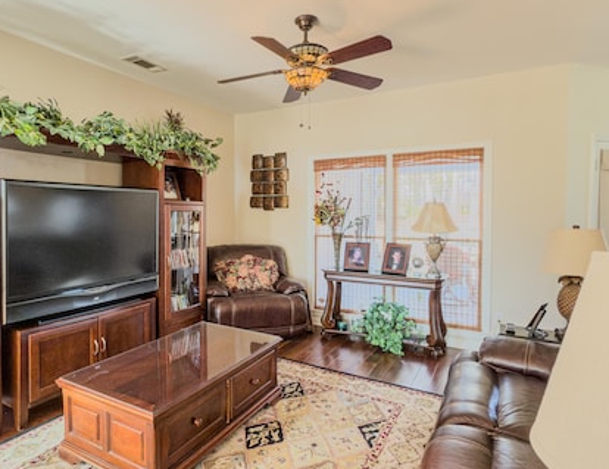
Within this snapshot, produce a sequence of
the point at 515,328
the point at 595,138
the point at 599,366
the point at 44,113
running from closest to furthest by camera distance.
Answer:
the point at 599,366
the point at 44,113
the point at 515,328
the point at 595,138

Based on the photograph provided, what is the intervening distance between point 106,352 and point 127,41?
2490 millimetres

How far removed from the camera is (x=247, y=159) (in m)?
5.35

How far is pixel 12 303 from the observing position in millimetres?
2464

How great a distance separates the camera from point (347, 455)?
93.0 inches

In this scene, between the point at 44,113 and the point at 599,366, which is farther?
the point at 44,113

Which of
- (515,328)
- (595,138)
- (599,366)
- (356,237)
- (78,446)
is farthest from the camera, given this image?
(356,237)

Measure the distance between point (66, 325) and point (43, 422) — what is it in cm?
64

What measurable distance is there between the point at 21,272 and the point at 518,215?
4267 millimetres

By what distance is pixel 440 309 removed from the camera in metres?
4.11

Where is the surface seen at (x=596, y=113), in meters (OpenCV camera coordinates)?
(2.66, -1.12, 3.85)

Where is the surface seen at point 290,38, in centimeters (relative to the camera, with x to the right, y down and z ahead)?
(-12, -153, 304)

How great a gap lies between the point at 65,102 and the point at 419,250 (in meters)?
3.80

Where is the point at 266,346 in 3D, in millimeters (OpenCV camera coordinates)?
(-278, 777, 2777)

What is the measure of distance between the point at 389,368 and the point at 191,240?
230 centimetres

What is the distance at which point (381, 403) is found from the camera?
2.99m

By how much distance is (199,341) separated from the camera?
279 centimetres

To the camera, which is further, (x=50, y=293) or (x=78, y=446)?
(x=50, y=293)

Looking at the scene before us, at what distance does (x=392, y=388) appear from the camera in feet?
10.6

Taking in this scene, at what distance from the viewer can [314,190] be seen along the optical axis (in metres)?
4.98

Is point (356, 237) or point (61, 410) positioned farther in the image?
point (356, 237)

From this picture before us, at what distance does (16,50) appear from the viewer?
2879 mm

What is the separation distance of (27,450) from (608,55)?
5.19 meters
